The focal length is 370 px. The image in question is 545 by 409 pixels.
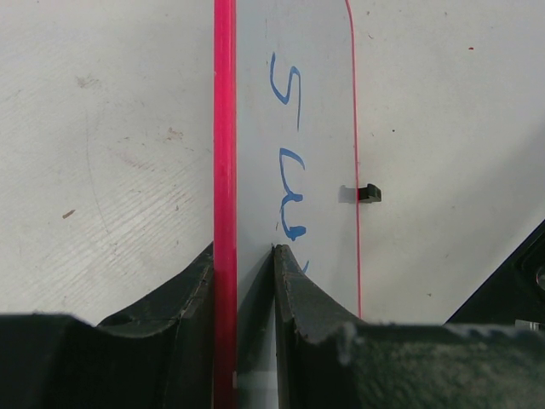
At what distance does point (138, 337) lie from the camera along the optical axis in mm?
47

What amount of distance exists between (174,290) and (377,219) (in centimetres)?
35.6

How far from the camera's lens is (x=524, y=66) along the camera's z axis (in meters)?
0.49

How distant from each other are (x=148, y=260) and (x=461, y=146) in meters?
0.39

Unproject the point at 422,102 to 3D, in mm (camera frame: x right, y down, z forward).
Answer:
(181, -122, 448)

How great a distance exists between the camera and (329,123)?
0.27 meters

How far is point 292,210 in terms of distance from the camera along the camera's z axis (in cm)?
17.5

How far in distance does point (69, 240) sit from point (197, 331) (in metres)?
0.30

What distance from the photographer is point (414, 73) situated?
449mm

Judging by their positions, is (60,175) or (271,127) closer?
(271,127)

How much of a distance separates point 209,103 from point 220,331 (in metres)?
0.31

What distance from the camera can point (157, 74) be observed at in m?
0.37

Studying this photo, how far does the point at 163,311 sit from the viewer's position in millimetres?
80

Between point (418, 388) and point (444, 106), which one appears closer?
point (418, 388)

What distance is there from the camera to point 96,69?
14.14 inches

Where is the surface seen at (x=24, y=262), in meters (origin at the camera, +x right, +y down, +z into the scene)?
(-0.229, 0.054, 0.329)

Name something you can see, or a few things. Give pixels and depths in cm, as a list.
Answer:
- small black clip [368, 193]: 40.7 cm

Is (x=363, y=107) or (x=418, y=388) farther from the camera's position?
(x=363, y=107)
